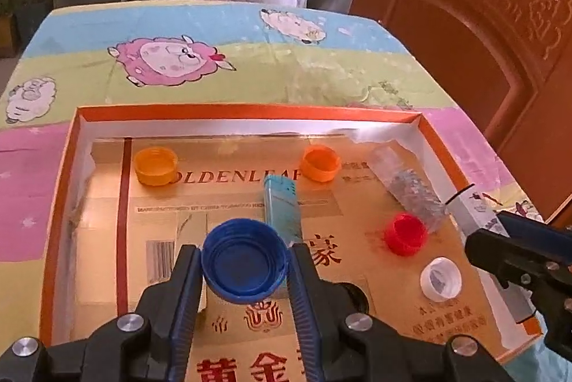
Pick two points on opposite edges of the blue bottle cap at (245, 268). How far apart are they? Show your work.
Actual size ≈ 3.0 cm
Edge pixels: (245, 218), (245, 303)
Size in the image = 303 - 218 = 85 px
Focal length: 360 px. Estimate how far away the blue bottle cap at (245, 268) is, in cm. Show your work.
Depth = focal length × actual size / size in the image = 360 × 3.0 / 85 = 12.7 cm
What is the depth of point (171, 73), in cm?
34.4
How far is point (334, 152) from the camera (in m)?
0.27
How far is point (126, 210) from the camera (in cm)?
21.8
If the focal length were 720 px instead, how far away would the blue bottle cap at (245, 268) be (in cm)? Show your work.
Depth = focal length × actual size / size in the image = 720 × 3.0 / 85 = 25.4 cm
